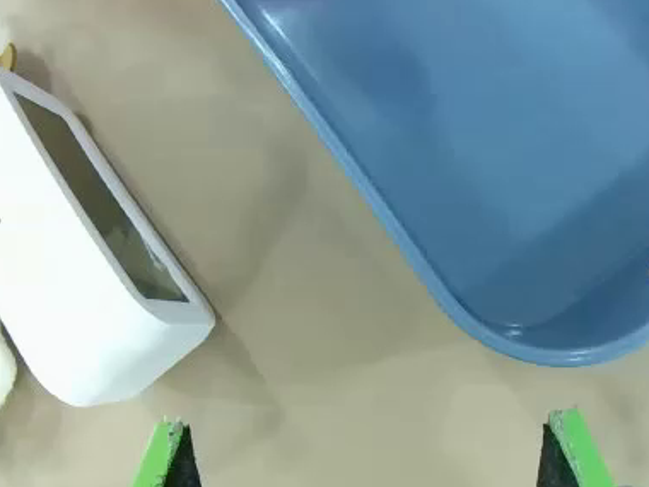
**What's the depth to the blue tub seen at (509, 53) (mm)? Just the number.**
241

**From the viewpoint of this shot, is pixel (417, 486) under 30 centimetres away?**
yes

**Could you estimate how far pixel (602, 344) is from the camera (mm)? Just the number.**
138

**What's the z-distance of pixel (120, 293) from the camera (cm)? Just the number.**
19.0

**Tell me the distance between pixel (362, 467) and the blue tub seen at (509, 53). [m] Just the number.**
0.179

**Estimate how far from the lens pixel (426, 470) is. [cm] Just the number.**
23.2

